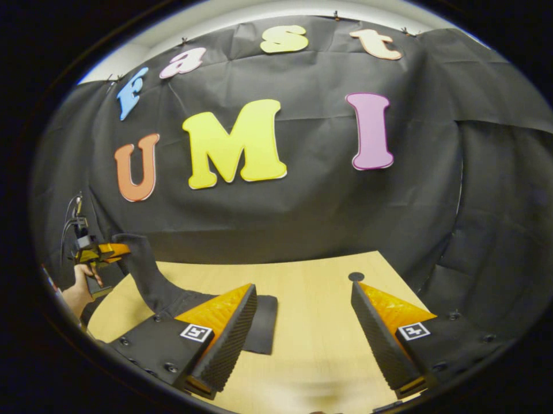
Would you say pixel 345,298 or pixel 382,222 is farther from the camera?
pixel 382,222
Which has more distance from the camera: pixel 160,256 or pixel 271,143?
pixel 160,256
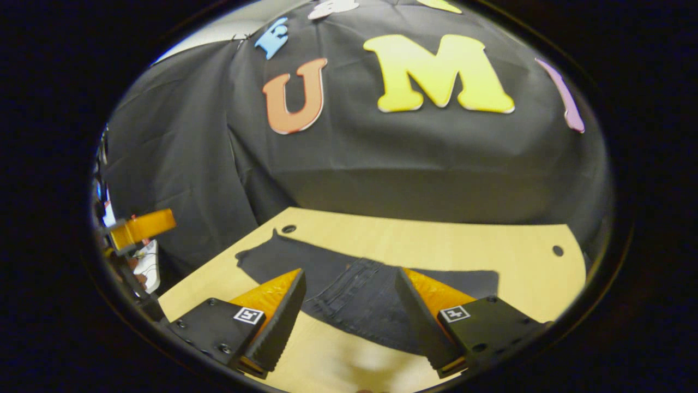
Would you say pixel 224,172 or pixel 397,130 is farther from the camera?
pixel 224,172
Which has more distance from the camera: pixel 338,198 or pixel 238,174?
pixel 238,174
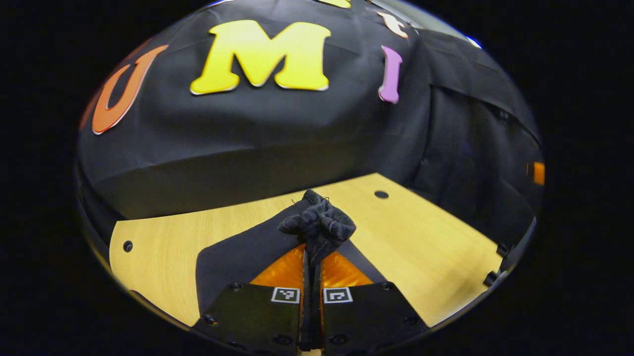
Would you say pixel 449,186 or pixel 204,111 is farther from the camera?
pixel 449,186
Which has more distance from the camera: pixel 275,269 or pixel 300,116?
pixel 300,116
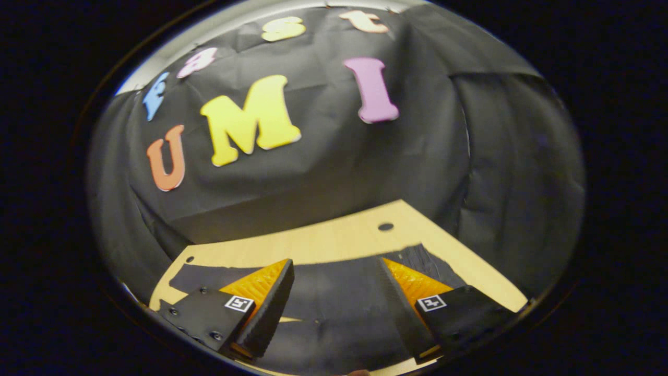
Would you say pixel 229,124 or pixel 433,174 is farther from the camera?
pixel 433,174
